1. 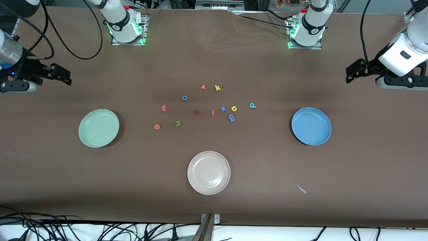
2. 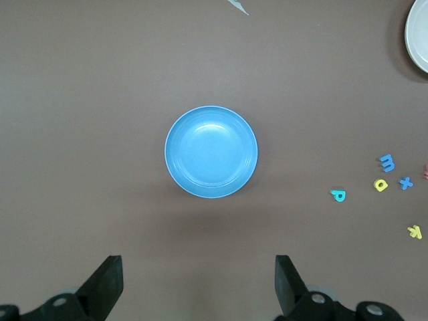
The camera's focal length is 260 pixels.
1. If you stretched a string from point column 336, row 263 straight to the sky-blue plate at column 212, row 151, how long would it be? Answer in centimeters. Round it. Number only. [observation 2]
40
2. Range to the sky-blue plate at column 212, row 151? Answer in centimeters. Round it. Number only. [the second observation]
57
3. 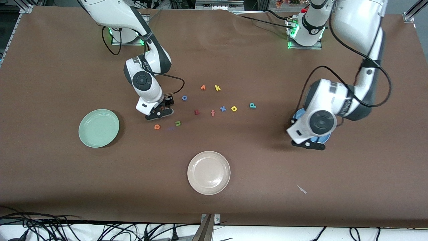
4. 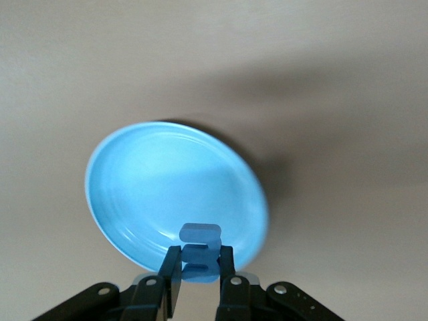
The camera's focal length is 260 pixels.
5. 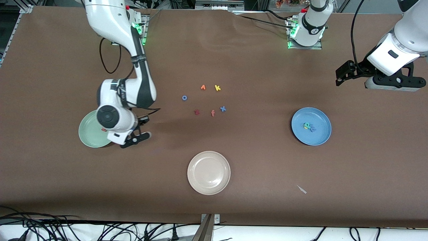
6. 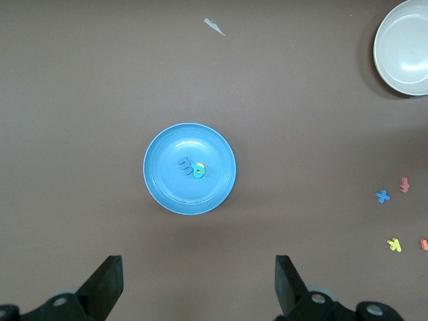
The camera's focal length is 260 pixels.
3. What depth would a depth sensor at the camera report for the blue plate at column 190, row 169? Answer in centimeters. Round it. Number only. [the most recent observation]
57
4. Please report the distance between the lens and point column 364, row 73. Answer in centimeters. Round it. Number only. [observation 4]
21
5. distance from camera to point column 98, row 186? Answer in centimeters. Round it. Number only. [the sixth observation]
57
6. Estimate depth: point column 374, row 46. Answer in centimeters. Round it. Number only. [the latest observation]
55
